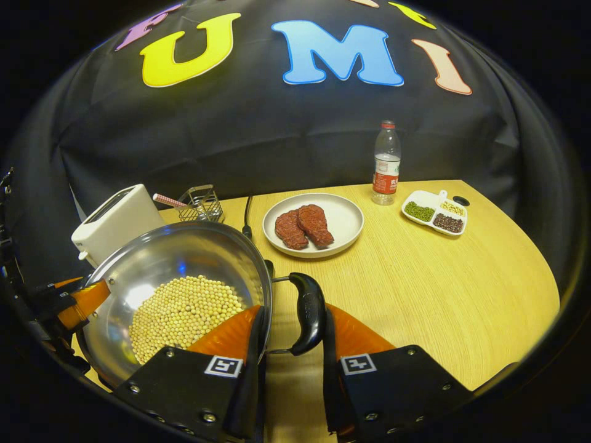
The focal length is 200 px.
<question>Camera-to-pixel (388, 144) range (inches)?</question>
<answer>Approx. 14.4 in</answer>
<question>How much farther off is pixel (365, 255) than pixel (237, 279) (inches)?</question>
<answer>Approx. 4.8 in</answer>
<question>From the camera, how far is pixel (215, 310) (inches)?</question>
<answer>Approx. 7.2 in</answer>
